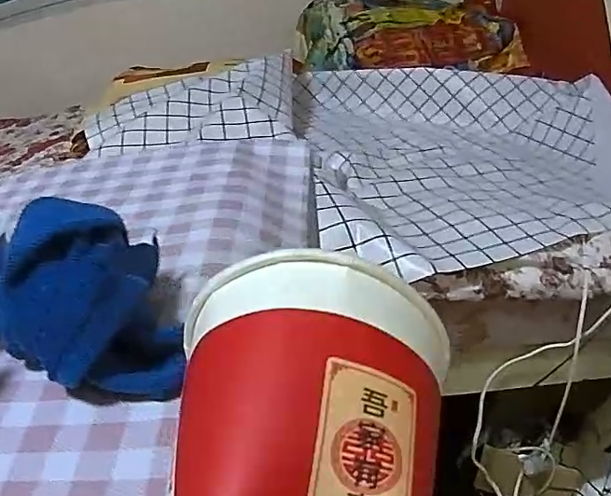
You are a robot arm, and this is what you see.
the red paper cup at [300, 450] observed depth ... 9.5 centimeters
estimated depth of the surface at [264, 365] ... 10.7 centimeters
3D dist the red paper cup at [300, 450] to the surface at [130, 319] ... 14.0 centimeters
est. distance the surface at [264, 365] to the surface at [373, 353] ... 2.2 centimeters
